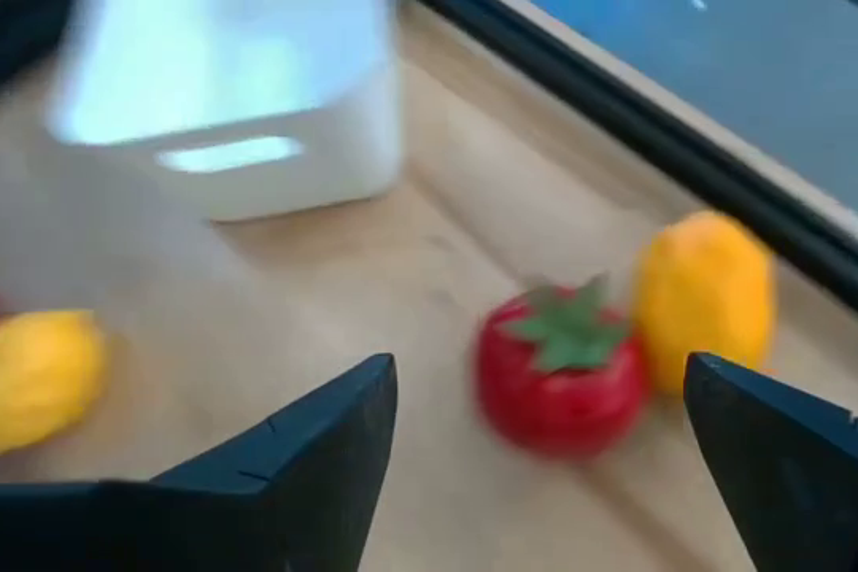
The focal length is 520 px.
The yellow fruit seen at (x=45, y=343) sits 25.1cm from the gripper's fingertips.
